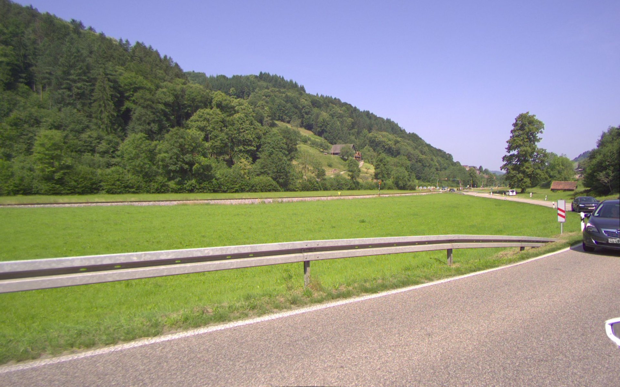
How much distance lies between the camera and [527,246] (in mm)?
10016

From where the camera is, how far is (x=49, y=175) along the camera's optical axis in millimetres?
70679

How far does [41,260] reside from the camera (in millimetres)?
15695

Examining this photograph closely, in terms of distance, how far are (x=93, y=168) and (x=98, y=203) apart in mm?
37189

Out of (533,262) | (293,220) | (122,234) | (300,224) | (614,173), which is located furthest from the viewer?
(614,173)

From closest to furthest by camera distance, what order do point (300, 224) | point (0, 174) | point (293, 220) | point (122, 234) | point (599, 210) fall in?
point (599, 210) → point (122, 234) → point (300, 224) → point (293, 220) → point (0, 174)

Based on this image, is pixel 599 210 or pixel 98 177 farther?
pixel 98 177

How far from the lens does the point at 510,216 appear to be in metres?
35.9

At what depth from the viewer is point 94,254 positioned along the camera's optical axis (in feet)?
56.4

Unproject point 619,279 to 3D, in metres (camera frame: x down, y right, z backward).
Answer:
(1.55, 5.94, -6.13)

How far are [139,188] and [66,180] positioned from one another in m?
14.5

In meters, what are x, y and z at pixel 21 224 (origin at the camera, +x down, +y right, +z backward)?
(2.16, -22.75, -24.86)

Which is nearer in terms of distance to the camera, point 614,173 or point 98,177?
point 614,173

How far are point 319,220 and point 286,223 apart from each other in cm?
400

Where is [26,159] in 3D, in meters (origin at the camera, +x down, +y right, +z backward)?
(-8.17, -67.39, -75.02)

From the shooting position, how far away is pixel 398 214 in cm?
3886

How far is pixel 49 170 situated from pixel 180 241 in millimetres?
68445

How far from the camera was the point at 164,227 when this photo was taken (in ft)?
83.7

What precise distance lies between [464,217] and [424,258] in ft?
87.0

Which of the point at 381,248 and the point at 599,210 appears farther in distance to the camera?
the point at 599,210

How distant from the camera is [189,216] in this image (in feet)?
106

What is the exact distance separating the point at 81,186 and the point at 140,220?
5688 centimetres

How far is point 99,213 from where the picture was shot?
3179cm
